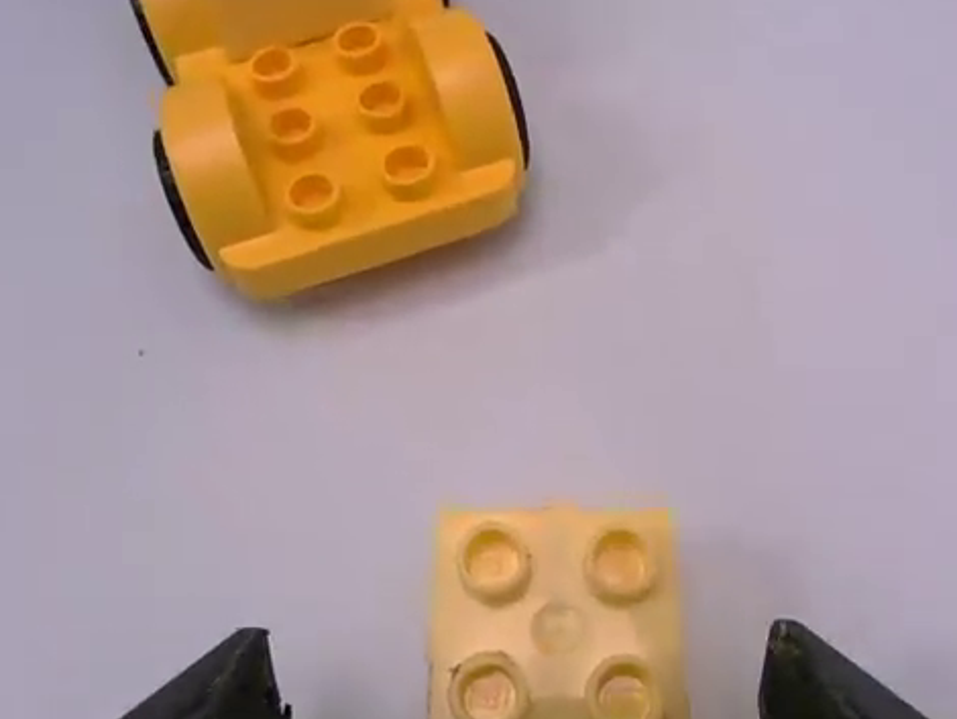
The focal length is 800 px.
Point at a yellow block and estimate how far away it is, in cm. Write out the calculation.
Position in the image: (556, 695)
Edges: (430, 682), (685, 682)
Apparent size = 685 − 430 = 255 px
Physical size ≈ 3.0 cm
Depth = focal length × physical size / apparent size = 800 × 3.0 / 255 = 9.4 cm
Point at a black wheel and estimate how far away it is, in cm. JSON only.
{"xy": [157, 143], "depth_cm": 13.1}
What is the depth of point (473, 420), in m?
0.13
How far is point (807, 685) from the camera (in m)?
0.08
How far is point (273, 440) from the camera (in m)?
0.13
